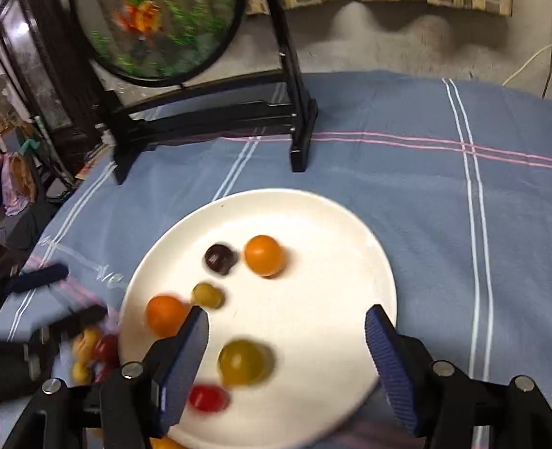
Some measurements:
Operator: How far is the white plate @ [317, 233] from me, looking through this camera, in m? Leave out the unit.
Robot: 0.286
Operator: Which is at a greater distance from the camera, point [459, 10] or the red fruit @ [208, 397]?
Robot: point [459, 10]
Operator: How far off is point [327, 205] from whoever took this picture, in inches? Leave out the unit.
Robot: 11.2
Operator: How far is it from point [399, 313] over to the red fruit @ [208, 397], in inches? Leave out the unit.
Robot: 6.7
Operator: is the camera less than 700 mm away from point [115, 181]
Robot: Yes.
